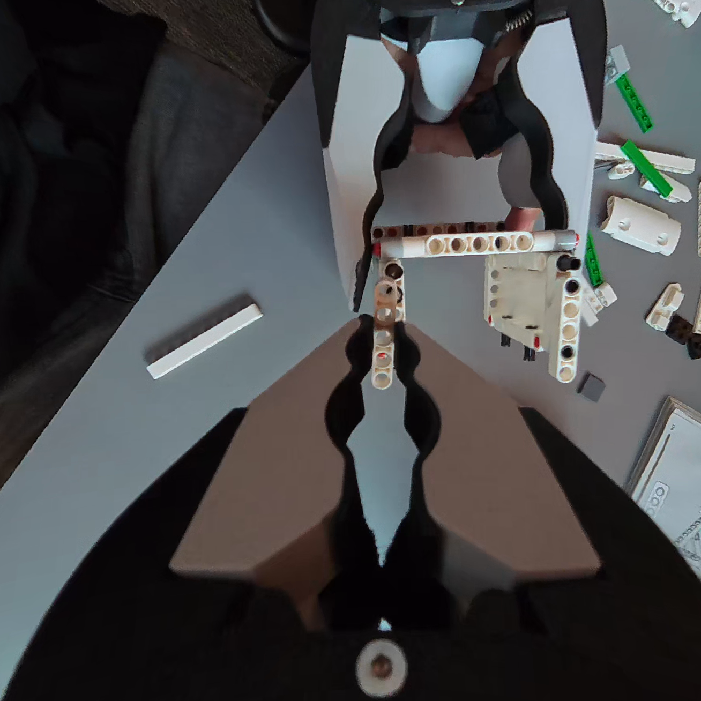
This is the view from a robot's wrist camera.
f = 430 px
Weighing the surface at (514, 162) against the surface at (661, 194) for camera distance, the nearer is the surface at (514, 162).
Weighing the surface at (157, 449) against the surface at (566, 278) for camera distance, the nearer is the surface at (566, 278).
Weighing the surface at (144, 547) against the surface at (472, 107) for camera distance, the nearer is the surface at (144, 547).
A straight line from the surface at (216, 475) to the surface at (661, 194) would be 352 millimetres long.
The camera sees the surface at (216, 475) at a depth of 81 millimetres.
